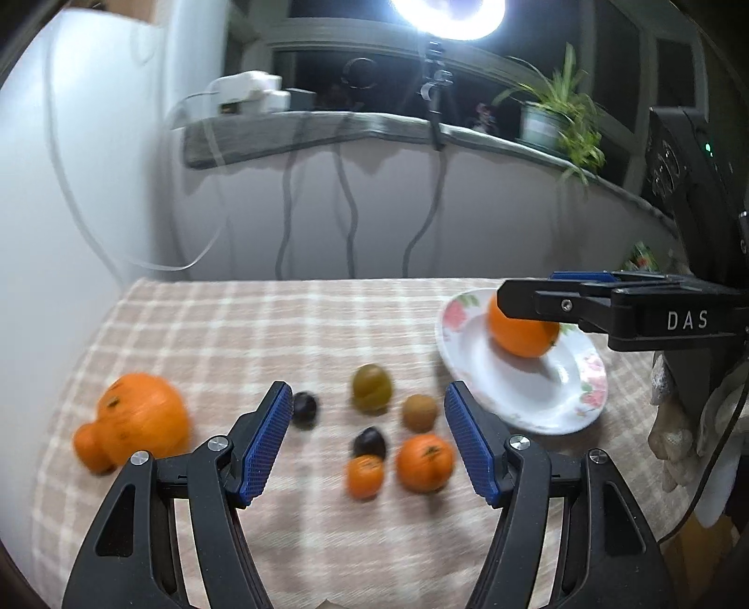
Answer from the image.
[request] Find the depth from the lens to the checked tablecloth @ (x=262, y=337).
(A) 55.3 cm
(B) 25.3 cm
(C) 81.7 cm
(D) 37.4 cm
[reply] B
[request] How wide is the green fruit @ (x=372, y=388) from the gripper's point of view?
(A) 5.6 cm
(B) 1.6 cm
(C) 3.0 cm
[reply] C
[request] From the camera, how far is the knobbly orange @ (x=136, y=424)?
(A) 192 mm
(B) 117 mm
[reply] B
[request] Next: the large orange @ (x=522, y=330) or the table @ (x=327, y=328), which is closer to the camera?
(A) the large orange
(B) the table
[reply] A
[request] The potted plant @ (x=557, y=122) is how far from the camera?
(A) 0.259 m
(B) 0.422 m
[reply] B
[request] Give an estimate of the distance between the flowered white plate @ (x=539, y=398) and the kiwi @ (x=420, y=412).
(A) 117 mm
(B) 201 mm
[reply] A
